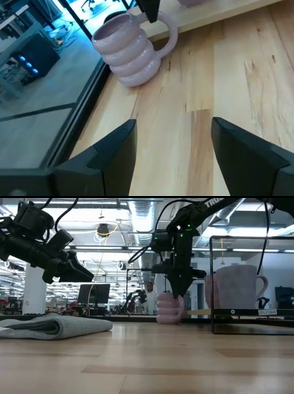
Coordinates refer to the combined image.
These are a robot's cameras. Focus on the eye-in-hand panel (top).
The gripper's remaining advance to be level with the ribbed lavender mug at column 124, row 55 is 23 centimetres.
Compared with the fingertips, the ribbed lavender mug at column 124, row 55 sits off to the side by 6 centimetres left.
